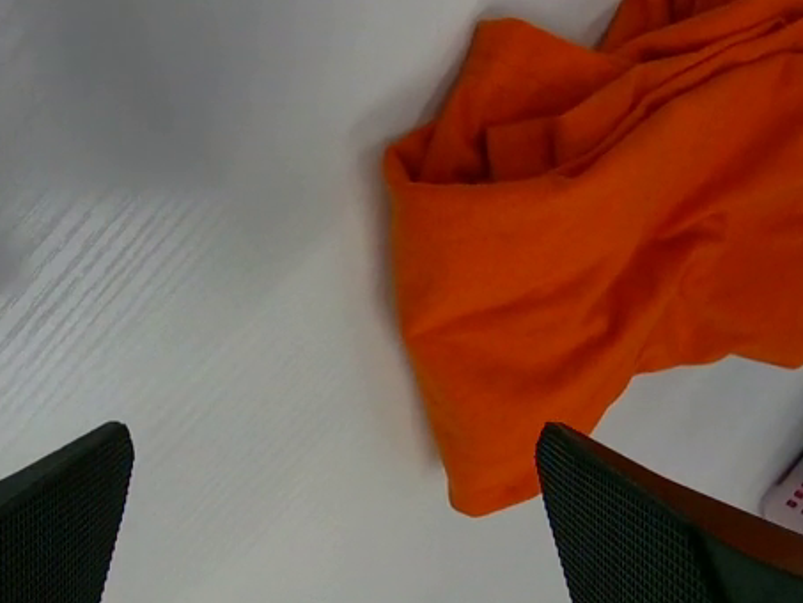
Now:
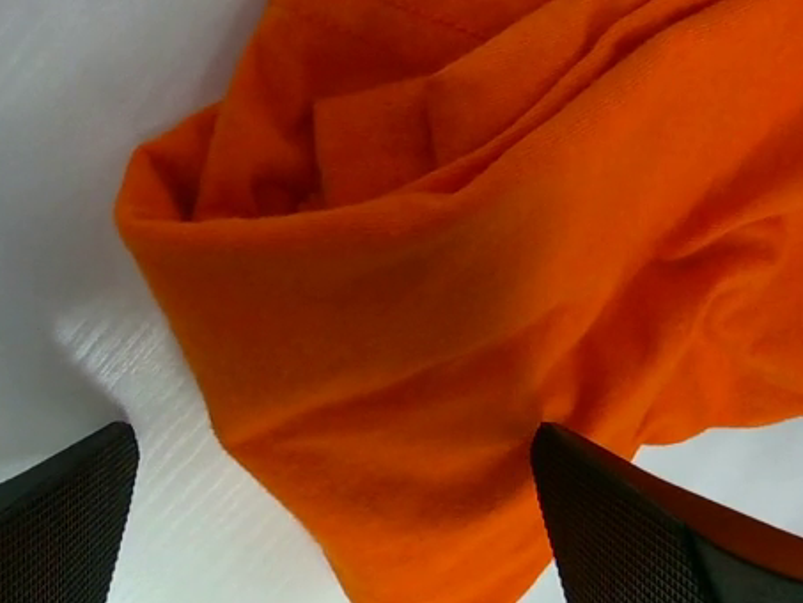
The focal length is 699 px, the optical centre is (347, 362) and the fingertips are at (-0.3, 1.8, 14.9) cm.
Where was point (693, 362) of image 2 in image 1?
[671, 312]
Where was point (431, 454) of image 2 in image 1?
[527, 349]
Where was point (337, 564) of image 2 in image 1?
[452, 431]
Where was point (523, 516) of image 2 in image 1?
[573, 400]
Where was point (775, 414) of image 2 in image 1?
[719, 351]
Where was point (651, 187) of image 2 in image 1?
[660, 187]
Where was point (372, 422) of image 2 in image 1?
[497, 324]
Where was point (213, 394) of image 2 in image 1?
[411, 297]
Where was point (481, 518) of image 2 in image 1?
[551, 396]
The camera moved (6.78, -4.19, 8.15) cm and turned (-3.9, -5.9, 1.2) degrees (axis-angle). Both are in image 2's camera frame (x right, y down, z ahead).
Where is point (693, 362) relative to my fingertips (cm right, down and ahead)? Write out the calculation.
In image 1: (671, 312)
Lens distortion: small
Corrected for the turn = (671, 312) rotated by (3.9, 5.9, -1.2) degrees = (764, 252)
Disparity in y = 252 - 362 = -110 px
Pixels from centre = 252 - 362 = -110 px
Depth = (focal length * move down - pixels from centre * move ahead) / disparity = (699 * (-4.19) - (-110) * 8.15) / (-110) = (-2928.81 - (-896.5)) / (-110) = -2032.31 / (-110) = 18.5 cm
Right of the camera = (x - centre x) * depth / focal length = (693 - 347) * 18.5 / 699 = 9.2 cm
Down from the camera = (y - centre y) * depth / focal length = (362 - 362) * 18.5 / 699 = 0.0 cm
From the fingertips = (right, down, depth) - fingertips = (9.2, 0.0, 18.5) - (-0.3, 1.8, 14.9) = (9.5, -1.8, 3.6) cm
Between the fingers? no
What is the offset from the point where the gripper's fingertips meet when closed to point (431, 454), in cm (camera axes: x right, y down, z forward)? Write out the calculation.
In image 1: (527, 349)
Lens distortion: small
Corrected for the turn = (527, 349) rotated by (3.9, 5.9, -1.2) degrees = (606, 295)
Disparity in x = 606 - 431 = 175 px
Pixels from centre = 606 - 347 = 259 px
Depth = (focal length * move right - pixels from centre * move ahead) / disparity = (699 * 6.78 - 259 * 8.15) / 175 = (4739.22 - 2110.85) / 175 = 2628.37 / 175 = 15.0 cm
Right of the camera = (x - centre x) * depth / focal length = (431 - 347) * 15.0 / 699 = 1.8 cm
Down from the camera = (y - centre y) * depth / focal length = (454 - 362) * 15.0 / 699 = 2.0 cm
From the fingertips = (right, down, depth) - fingertips = (1.8, 2.0, 15.0) - (-0.3, 1.8, 14.9) = (2.1, 0.2, 0.1) cm
Between the fingers? maybe
